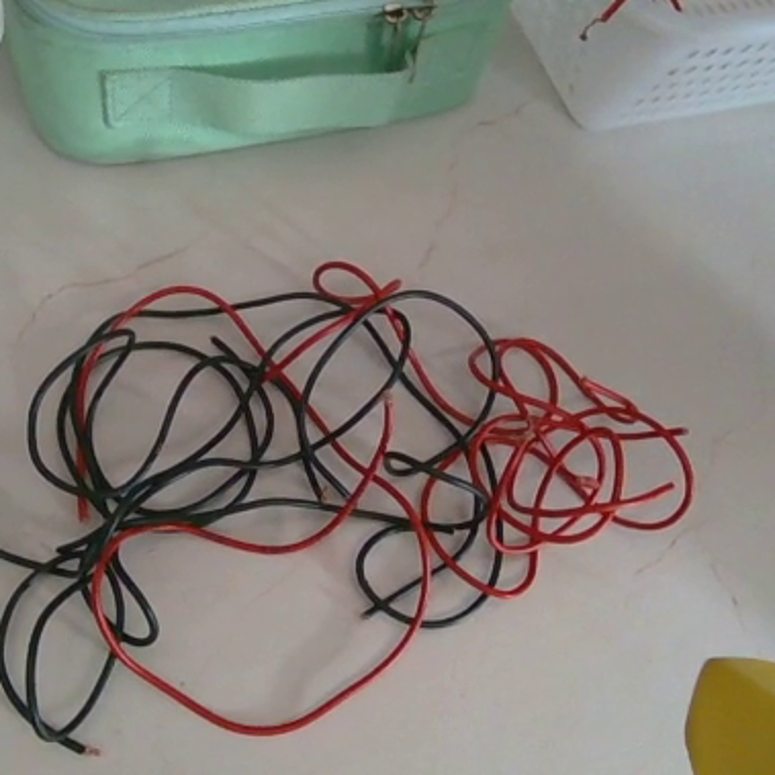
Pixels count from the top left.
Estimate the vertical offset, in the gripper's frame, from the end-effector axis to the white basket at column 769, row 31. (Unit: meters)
Up by 0.068 meters
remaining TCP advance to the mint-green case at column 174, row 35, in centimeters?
30.2 centimeters
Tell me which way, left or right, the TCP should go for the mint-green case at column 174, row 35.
Left
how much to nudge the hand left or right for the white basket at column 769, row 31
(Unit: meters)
Right by 0.217 meters
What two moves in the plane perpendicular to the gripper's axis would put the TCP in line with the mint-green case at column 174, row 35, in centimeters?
Left by 5.3 centimeters, then up by 6.6 centimeters
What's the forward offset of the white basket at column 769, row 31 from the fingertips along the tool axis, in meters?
0.338 meters
